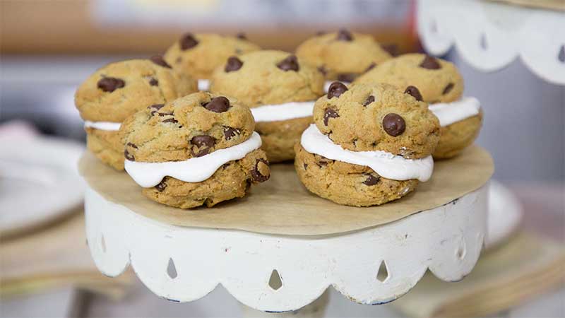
Operator: Say which is nearer to the lens: the white plate at (501, 214) or the cookie sandwich at (194, 151). Reply in plain English.
Robot: Should be the cookie sandwich.
Operator: Say which is nearer to the lens: the spot at (6, 224) or the dessert display at (296, 197). Reply in plain English.
Robot: Should be the dessert display at (296, 197).
Operator: Say which is nearer to the lens: the spot at (268, 140) or the spot at (399, 225). Reply in plain English.
Robot: Should be the spot at (399, 225).
